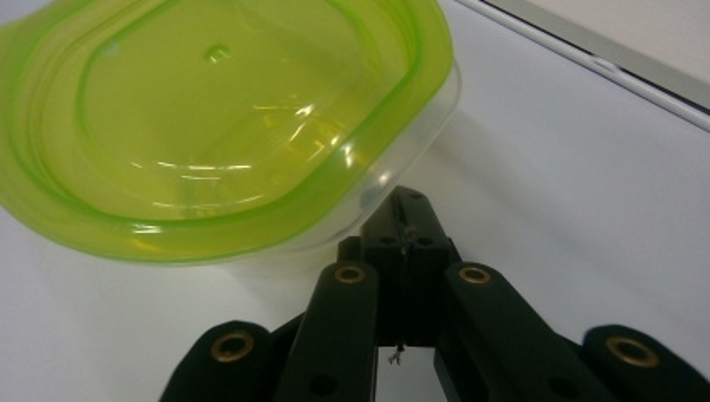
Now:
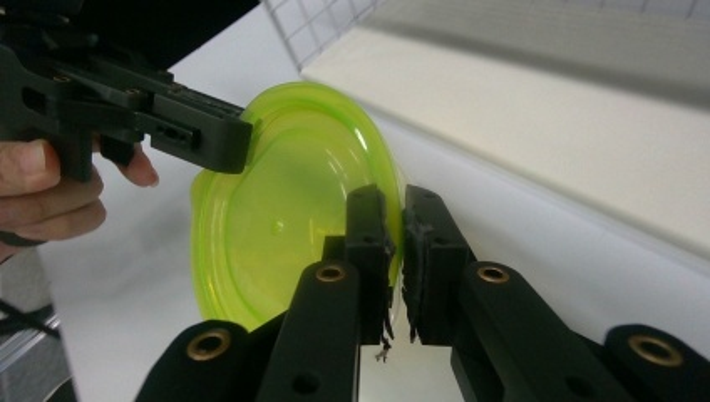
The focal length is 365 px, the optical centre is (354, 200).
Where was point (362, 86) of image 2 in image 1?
out of view
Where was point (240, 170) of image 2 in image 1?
moved
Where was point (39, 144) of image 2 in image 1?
out of view
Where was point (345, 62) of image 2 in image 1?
out of view
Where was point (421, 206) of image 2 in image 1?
on the gripper
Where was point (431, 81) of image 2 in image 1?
out of view
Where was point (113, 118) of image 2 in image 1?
moved
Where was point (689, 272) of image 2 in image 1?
[535, 47]
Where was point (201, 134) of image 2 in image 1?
moved
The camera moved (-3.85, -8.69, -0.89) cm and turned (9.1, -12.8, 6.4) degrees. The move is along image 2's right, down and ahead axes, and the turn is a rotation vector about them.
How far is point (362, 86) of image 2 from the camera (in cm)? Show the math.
Same point in image 1: out of view, so can't triangulate
Depth by eye ≈ 29.2 cm
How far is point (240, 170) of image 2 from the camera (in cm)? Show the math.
Same point in image 1: it moved, so can't triangulate
Depth by eye ≈ 15.3 cm
